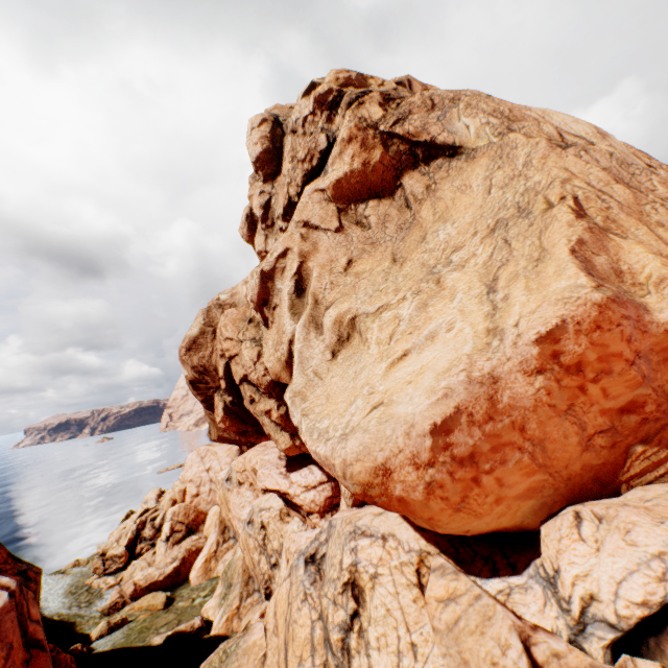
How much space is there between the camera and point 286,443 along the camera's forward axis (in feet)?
51.7

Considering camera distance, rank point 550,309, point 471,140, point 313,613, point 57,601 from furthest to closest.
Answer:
point 57,601 > point 471,140 > point 313,613 > point 550,309

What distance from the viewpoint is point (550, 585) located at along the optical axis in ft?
24.3

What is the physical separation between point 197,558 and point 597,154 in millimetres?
42030

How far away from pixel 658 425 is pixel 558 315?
167 inches

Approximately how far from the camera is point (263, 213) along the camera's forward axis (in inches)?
749

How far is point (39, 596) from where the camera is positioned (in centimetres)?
1608

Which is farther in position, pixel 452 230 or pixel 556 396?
pixel 452 230

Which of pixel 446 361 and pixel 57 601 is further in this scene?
pixel 57 601

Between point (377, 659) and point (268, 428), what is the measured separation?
991 cm

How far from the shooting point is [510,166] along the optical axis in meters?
12.5

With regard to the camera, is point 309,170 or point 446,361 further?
point 309,170

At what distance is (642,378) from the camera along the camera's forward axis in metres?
8.01

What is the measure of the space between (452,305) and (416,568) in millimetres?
7189

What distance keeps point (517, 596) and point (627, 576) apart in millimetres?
2461

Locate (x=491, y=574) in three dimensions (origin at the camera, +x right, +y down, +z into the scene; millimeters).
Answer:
(3957, 6061, 8414)

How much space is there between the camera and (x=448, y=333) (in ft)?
29.2

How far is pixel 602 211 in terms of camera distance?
33.2 ft

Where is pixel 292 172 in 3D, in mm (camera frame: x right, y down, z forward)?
(-2145, -8389, 17375)

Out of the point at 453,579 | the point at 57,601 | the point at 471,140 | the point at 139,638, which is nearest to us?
the point at 453,579

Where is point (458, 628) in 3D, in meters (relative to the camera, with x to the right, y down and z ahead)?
(2.75, 6.50, 7.37)

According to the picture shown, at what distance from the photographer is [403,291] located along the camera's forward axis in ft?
34.8

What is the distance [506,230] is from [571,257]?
262 cm
